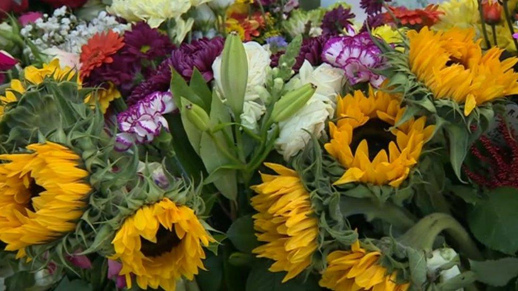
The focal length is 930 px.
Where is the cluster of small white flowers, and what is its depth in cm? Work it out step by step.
Pixel: (68, 30)
Opposite edges: (22, 34), (129, 25)
Size in the image = √((129 − 22)² + (34 − 25)²) = 107 px
True size ≈ 13.7 cm
Distance = focal length × true size ÷ size in the image = 930 × 13.7 ÷ 107 = 119.1 cm
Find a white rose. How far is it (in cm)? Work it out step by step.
Pixel: (311, 109)
Opposite edges: (285, 159), (330, 67)
Size in the image = √((330 − 285)² + (159 − 67)²) = 102 px
True size ≈ 9.5 cm
Distance = focal length × true size ÷ size in the image = 930 × 9.5 ÷ 102 = 86.6 cm
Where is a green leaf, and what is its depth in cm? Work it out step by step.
Pixel: (216, 155)
Opposite edges: (213, 96), (225, 196)
Size in the image = √((225 − 213)² + (196 − 96)²) = 101 px
True size ≈ 9.4 cm
Distance = focal length × true size ÷ size in the image = 930 × 9.4 ÷ 101 = 86.6 cm
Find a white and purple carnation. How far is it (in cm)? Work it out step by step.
Pixel: (355, 58)
Opposite edges: (327, 41), (384, 78)
Size in the image = √((384 − 327)² + (78 − 41)²) = 68 px
True size ≈ 6.6 cm
Distance = focal length × true size ÷ size in the image = 930 × 6.6 ÷ 68 = 90.3 cm
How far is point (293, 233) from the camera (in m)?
0.781
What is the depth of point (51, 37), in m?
1.186
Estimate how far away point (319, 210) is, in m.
0.789
